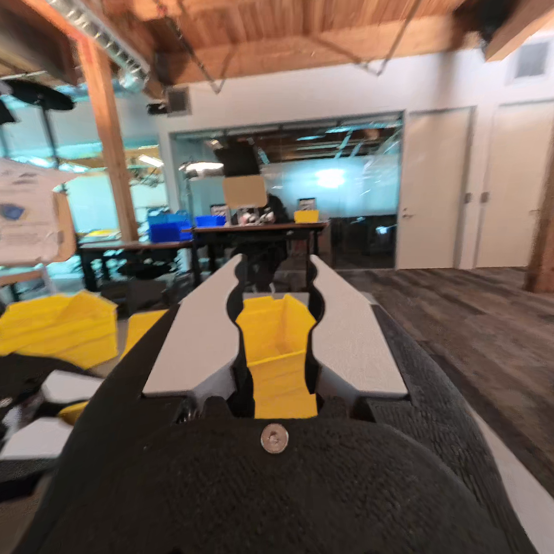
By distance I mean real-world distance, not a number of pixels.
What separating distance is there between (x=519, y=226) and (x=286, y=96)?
13.566 ft

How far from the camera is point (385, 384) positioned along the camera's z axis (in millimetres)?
65

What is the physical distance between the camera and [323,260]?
420.2cm

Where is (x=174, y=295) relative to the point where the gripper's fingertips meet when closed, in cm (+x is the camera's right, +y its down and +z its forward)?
(-31.4, 6.9, 56.0)

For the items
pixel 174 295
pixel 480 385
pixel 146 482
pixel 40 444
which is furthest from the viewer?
pixel 480 385

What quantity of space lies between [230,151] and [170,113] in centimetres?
308.6

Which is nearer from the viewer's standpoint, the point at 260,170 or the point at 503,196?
the point at 260,170

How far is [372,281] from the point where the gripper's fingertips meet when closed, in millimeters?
3500

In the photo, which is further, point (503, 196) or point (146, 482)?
point (503, 196)

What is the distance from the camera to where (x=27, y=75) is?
3.33 meters

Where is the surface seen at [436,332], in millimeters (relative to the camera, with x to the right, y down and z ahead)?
(1243, 435, 1812)

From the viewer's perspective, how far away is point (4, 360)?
0.612ft

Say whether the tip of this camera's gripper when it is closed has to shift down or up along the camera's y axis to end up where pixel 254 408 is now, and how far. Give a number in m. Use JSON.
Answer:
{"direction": "down", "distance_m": 0.163}

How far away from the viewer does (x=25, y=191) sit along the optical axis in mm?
706

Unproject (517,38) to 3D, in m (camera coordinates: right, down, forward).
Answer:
(2.844, -2.813, 2.745)

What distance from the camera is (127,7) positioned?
2370mm

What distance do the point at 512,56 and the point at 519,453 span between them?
15.882 ft

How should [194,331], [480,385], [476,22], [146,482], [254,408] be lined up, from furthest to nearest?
[476,22]
[480,385]
[254,408]
[194,331]
[146,482]

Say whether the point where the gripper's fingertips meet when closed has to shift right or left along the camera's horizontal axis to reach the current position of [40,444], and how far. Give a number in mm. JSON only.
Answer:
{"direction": "left", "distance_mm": 167}

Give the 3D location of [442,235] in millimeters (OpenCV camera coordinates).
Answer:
(2712, -687, 3802)

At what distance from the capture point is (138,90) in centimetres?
296.6

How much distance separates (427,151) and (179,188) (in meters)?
4.06

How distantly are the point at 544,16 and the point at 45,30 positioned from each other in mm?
5012

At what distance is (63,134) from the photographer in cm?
390.5

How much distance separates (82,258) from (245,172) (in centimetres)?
164.2

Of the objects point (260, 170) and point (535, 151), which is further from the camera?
point (535, 151)

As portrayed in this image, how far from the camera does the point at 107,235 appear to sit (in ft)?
13.23
